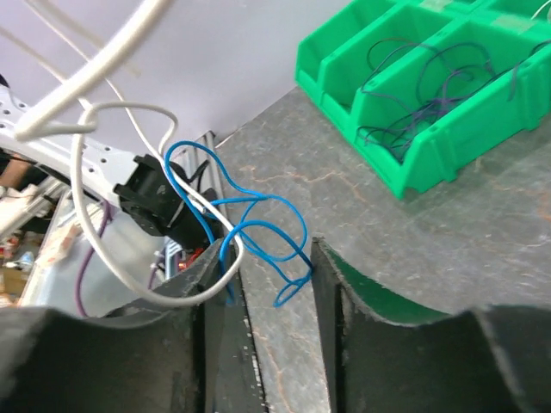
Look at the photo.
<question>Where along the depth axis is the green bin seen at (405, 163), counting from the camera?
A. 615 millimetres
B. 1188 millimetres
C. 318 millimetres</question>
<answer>C</answer>
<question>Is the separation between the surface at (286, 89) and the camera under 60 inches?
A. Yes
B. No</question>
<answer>A</answer>
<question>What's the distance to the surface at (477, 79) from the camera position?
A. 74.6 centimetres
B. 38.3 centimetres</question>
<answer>B</answer>
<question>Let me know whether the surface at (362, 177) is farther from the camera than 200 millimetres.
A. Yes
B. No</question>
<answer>A</answer>
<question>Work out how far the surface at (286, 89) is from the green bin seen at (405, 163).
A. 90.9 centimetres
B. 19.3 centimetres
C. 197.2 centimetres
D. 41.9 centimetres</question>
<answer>D</answer>
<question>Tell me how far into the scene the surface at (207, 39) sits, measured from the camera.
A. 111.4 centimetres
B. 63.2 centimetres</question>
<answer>B</answer>
